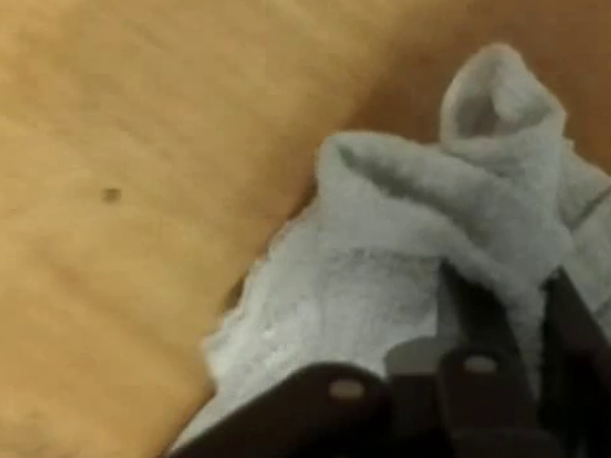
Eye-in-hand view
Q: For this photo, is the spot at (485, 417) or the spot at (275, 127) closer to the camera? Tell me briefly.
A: That would be the spot at (485, 417).
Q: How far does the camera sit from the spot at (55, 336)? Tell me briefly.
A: That's 280 mm.
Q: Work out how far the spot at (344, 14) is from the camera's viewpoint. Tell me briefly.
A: I'd estimate 253 mm.
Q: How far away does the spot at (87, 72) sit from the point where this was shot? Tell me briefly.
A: 258 mm from the camera.
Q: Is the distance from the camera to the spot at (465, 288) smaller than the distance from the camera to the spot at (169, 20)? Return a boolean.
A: true
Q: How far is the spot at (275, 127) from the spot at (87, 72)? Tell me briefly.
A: Roughly 53 mm in a straight line.
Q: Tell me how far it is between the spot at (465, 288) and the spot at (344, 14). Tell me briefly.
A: Estimated: 119 mm.
